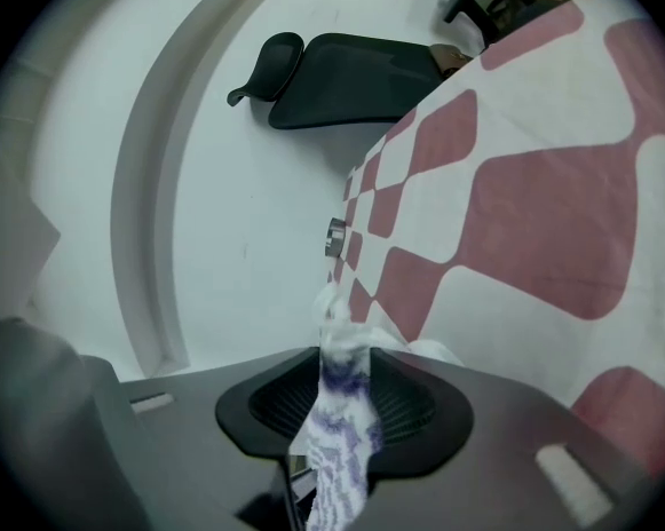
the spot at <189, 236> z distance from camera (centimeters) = 48
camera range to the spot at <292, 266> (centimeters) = 56
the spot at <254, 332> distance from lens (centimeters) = 60
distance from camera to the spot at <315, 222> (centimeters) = 53
